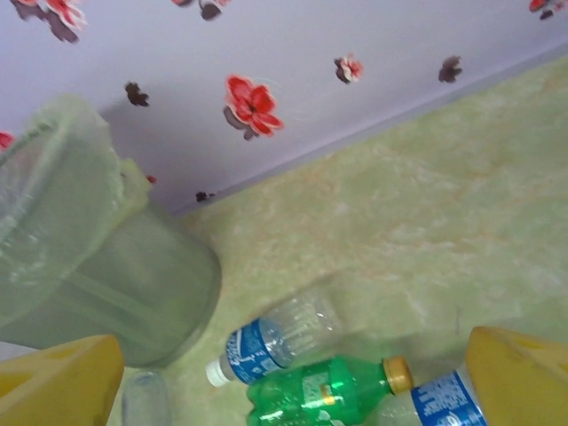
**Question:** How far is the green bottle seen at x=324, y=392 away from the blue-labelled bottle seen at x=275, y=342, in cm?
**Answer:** Approx. 7.7 cm

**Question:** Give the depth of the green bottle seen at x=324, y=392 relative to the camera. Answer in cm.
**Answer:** Approx. 30.2 cm

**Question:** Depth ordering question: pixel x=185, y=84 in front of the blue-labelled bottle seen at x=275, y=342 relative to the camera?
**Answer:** Nope

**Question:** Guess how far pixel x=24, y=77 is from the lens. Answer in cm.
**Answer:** Approx. 49.7 cm

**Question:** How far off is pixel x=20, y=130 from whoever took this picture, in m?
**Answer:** Approx. 0.568 m

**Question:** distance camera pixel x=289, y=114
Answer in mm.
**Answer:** Approx. 550 mm

